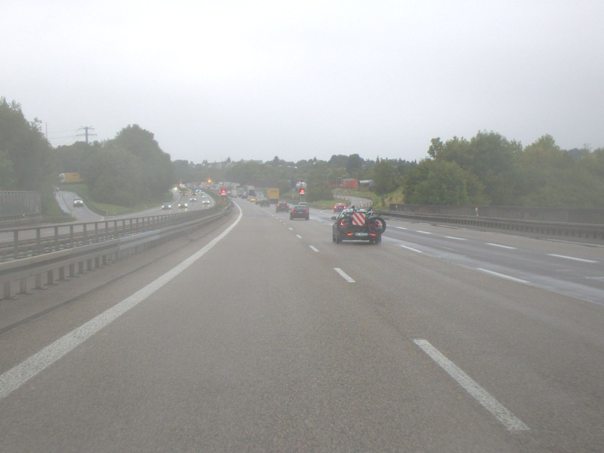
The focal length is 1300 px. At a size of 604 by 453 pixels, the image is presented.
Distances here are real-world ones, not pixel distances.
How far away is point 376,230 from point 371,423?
4177 centimetres

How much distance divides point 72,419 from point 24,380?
2252 mm

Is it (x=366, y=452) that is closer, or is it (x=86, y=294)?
(x=366, y=452)

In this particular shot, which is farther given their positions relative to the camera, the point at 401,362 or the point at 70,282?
the point at 70,282

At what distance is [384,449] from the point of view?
8495 mm

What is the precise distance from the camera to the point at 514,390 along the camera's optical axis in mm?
11389

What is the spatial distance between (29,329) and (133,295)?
751cm

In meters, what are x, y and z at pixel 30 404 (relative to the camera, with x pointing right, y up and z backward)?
(-2.15, -1.40, -10.30)

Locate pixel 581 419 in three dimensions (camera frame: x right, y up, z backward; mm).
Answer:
(2097, -1445, -9829)

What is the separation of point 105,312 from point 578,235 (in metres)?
46.4

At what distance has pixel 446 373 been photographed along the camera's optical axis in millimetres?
12236

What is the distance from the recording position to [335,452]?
8.36 metres

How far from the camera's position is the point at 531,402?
10.7 metres

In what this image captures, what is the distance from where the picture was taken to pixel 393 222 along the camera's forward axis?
2007 inches

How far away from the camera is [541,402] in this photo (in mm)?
10782

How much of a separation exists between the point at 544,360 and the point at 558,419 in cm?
376

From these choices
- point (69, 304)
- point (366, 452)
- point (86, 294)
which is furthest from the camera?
point (86, 294)

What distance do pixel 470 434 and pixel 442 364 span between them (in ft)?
13.4

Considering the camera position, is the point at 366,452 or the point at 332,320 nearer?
the point at 366,452

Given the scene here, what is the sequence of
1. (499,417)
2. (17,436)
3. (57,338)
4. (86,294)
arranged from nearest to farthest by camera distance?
1. (17,436)
2. (499,417)
3. (57,338)
4. (86,294)

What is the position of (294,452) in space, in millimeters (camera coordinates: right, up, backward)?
(-46, -1449, -8416)

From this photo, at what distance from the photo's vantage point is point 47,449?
8.38m

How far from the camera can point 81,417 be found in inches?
383
